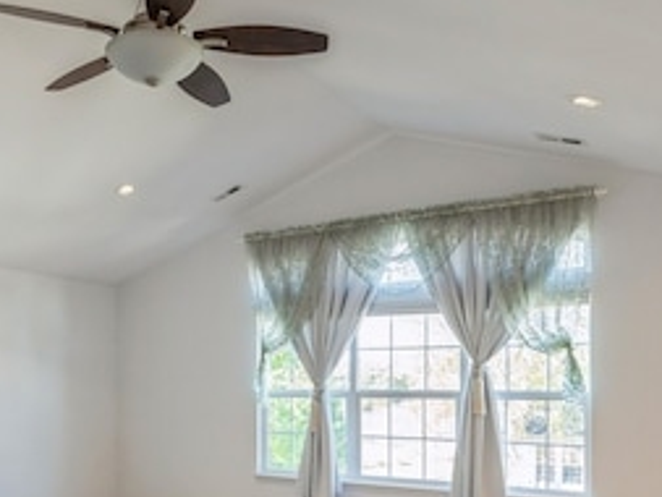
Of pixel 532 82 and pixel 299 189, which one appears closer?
pixel 532 82

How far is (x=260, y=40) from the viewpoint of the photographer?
333 cm

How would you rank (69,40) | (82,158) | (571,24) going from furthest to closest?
(82,158), (69,40), (571,24)

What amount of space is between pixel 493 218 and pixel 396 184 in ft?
2.72

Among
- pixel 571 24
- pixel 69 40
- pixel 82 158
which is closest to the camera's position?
pixel 571 24

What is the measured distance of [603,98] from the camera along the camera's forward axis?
172 inches

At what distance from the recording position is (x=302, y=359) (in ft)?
22.2

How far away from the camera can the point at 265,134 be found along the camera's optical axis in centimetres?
589

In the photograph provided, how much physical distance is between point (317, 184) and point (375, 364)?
4.98 feet

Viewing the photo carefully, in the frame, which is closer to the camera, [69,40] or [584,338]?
[69,40]

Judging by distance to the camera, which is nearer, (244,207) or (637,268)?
(637,268)

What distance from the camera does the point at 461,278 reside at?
6.26 metres

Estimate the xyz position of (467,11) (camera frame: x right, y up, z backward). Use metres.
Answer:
(0.50, 0.90, -3.51)

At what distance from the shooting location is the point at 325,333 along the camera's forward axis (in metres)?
6.68

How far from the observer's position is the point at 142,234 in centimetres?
686

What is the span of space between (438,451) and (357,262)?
1.53 metres

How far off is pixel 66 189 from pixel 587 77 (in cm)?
330

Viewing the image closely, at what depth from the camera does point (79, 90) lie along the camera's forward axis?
178 inches

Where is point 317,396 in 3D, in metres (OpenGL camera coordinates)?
(-0.12, -1.16, -6.61)

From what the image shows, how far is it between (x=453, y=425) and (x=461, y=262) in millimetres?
1180

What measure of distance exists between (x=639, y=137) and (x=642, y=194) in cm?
99

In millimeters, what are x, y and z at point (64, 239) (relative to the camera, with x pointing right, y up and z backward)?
(-2094, 76, -6427)

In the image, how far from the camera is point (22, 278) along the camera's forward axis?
6850 millimetres
